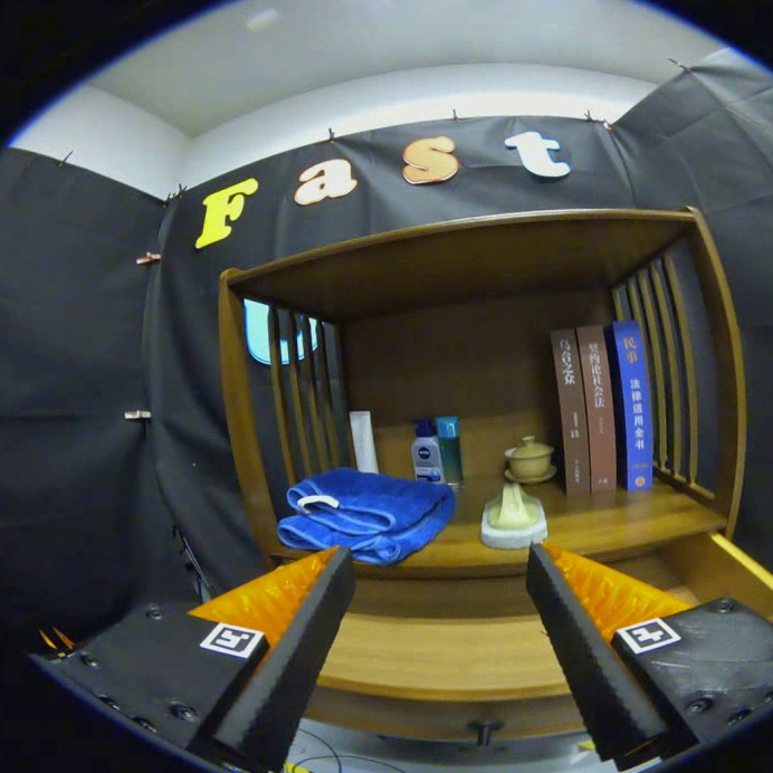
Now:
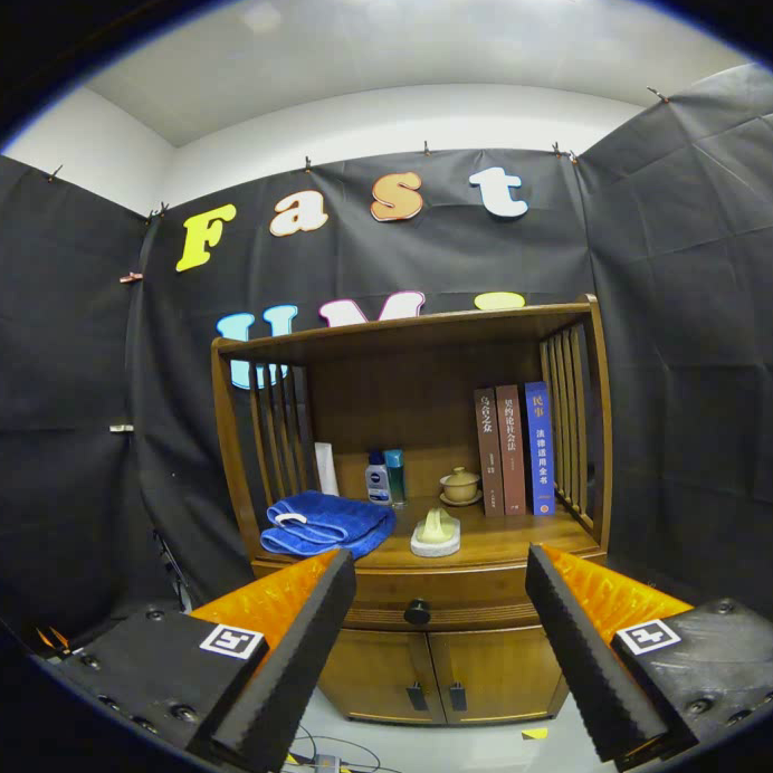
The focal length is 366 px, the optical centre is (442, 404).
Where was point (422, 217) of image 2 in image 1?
[459, 178]
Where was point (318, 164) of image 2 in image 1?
[343, 135]
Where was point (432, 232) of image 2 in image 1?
[471, 194]
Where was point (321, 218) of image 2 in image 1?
[349, 184]
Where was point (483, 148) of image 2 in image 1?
[514, 115]
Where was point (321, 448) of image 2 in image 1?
[357, 418]
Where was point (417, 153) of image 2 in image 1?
[446, 120]
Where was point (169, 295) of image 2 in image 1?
[188, 273]
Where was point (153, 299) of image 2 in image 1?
[172, 279]
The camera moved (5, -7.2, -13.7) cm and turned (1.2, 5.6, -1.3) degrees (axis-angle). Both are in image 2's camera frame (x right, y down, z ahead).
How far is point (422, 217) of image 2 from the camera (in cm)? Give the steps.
In image 1: (459, 178)
Lens distortion: too large to triangulate
Depth by eye: about 119.1 cm
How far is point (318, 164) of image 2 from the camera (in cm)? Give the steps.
In image 1: (343, 135)
Lens distortion: too large to triangulate
Depth by eye: about 120.1 cm
